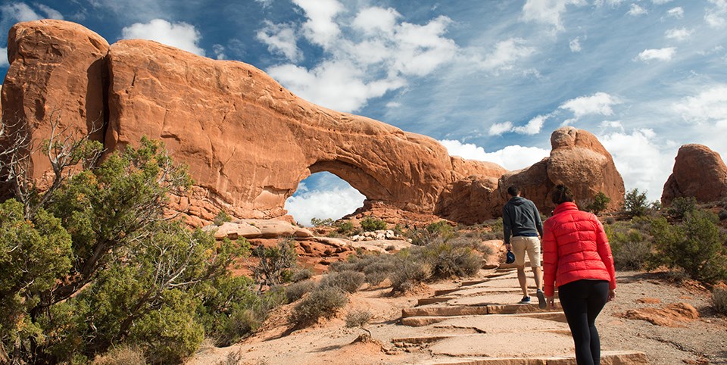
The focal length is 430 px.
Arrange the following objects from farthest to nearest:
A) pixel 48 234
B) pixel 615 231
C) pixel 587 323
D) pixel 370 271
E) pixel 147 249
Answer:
pixel 615 231
pixel 370 271
pixel 147 249
pixel 48 234
pixel 587 323

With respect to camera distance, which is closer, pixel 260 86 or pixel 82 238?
pixel 82 238

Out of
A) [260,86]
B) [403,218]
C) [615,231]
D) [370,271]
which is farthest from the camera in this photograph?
[403,218]

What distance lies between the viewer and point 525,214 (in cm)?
639

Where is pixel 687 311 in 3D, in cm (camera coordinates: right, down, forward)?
(478, 191, 630)

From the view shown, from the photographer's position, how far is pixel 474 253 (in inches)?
467

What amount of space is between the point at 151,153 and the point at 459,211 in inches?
1126

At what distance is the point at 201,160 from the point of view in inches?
885

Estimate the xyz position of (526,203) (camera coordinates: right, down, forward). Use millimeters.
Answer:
(2478, 316, 6477)

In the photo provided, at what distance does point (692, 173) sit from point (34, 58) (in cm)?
3899

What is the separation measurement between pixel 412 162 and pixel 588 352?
30.0 metres

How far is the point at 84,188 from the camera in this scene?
605cm

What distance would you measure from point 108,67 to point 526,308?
22.2 metres

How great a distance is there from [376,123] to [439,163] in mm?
6333

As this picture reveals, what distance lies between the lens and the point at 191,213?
69.2ft

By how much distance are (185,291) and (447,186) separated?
29151 mm

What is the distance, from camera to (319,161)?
29109 millimetres

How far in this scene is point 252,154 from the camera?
24641mm

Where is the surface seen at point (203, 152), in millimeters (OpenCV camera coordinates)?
(-8459, -1580, 22531)

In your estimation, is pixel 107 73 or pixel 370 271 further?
pixel 107 73

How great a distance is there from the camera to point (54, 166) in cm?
617

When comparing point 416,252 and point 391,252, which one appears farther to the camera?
point 391,252

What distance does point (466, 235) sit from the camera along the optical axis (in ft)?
67.7
